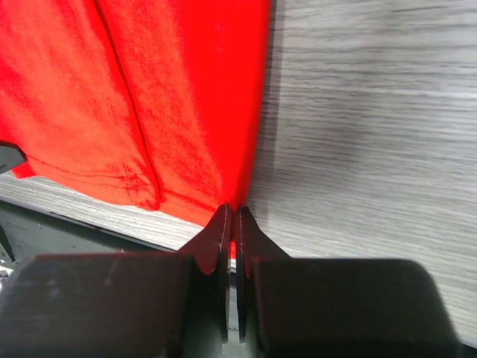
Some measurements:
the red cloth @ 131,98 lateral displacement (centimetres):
5 left
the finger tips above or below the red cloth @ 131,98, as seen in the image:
below
